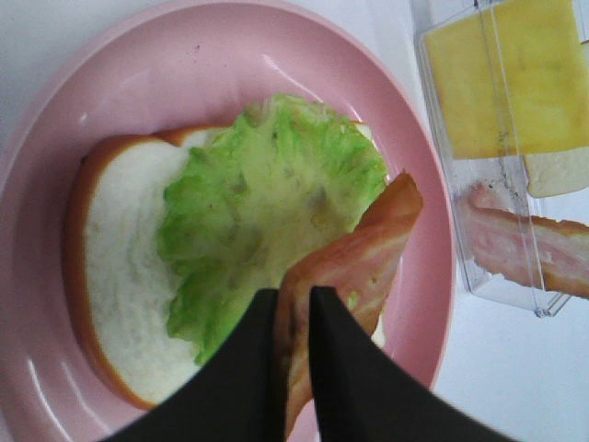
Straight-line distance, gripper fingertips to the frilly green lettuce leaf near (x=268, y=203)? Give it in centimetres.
5.6 cm.

